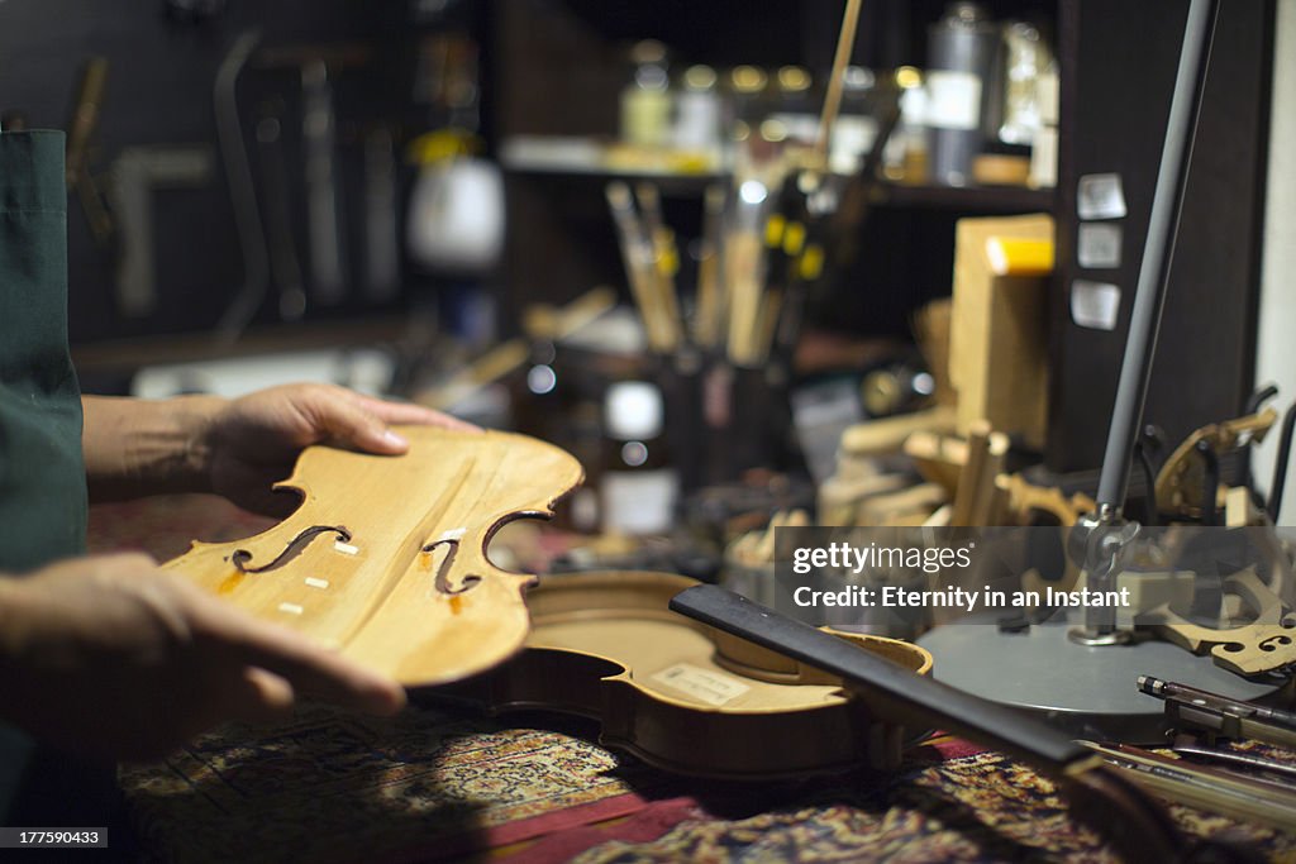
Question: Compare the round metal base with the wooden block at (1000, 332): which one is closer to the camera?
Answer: Going with the round metal base.

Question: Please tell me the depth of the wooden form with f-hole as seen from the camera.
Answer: About 1.10 m.

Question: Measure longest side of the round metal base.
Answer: I'd guess 0.22 m.

